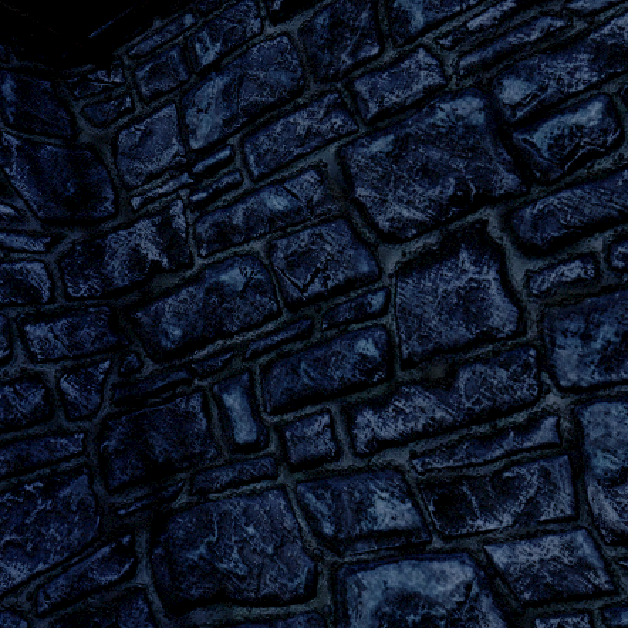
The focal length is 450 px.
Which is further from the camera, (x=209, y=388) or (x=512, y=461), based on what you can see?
(x=209, y=388)

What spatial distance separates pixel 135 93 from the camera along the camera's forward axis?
12.9 feet

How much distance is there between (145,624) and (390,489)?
2003 millimetres

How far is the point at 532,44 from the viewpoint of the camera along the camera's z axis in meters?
2.53

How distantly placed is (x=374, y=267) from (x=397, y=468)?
1.33 m

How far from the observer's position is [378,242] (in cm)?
306

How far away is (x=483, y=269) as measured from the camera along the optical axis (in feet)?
9.06

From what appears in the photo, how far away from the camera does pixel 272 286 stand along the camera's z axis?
344cm

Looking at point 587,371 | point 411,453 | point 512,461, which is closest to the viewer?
point 587,371

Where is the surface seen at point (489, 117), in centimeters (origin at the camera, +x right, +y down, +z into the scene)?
(113, -126, 268)

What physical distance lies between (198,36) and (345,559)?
13.5ft

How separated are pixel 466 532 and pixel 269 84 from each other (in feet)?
11.2

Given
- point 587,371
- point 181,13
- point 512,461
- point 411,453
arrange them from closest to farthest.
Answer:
point 587,371 → point 512,461 → point 411,453 → point 181,13

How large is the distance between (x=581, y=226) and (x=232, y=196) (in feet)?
8.18

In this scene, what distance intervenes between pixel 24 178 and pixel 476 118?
11.4 ft

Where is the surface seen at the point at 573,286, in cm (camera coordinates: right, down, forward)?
(154, -17, 254)

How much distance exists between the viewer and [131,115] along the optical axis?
3971 mm

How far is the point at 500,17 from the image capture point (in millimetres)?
2600

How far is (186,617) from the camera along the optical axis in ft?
12.4

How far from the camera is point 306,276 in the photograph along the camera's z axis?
3314 mm

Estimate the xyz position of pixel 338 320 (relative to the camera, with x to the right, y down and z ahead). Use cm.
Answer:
(19, 3, 322)

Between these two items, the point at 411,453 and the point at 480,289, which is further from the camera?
the point at 411,453

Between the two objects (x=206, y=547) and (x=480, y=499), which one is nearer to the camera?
(x=480, y=499)
